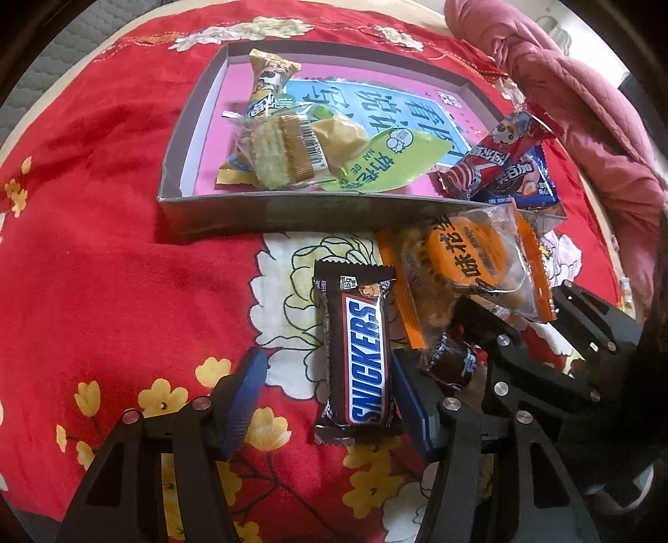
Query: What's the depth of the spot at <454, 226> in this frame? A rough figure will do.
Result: Depth: 4 inches.
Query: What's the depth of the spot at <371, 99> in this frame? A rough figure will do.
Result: Depth: 7 inches.
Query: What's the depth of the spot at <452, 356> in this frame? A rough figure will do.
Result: Depth: 4 inches.
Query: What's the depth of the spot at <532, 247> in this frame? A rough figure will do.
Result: Depth: 4 inches.
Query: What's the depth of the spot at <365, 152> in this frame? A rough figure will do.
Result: Depth: 5 inches.
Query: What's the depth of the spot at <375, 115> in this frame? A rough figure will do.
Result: Depth: 7 inches.
